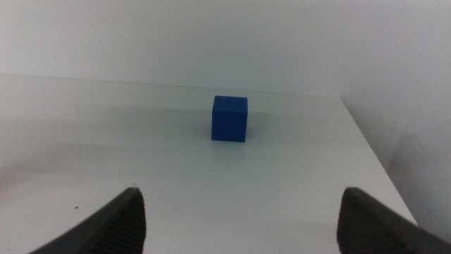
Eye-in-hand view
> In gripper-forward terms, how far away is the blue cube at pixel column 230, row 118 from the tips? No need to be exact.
33 cm
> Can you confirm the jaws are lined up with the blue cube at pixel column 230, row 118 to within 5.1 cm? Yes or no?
no
